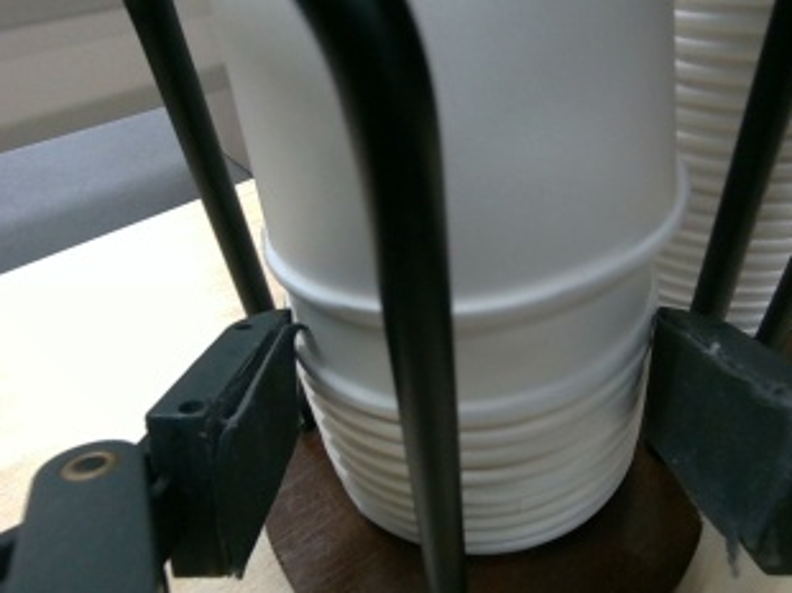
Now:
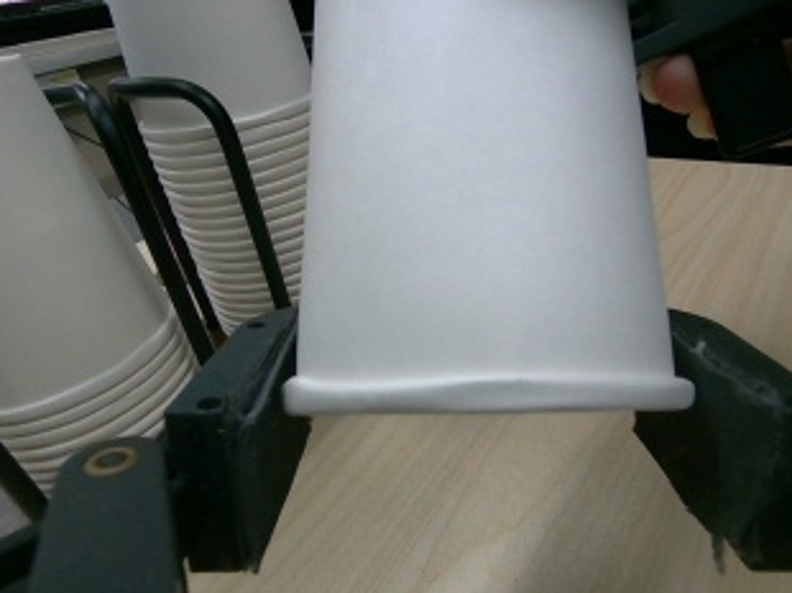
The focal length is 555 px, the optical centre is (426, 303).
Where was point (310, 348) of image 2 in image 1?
moved
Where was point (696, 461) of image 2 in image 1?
on the gripper
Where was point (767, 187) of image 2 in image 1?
out of view
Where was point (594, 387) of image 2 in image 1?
moved
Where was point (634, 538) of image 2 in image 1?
out of view
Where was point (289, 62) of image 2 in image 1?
out of view
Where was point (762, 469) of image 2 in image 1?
on the gripper
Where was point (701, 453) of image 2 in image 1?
on the gripper
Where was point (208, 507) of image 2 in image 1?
on the gripper
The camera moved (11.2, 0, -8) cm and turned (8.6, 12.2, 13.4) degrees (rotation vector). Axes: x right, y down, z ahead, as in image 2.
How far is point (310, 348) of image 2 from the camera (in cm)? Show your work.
Match in image 1: it moved, so can't triangulate
Estimated depth ≈ 7.4 cm
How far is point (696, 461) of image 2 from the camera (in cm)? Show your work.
Match in image 1: it moves with the camera, so can't triangulate
Estimated depth ≈ 7.7 cm
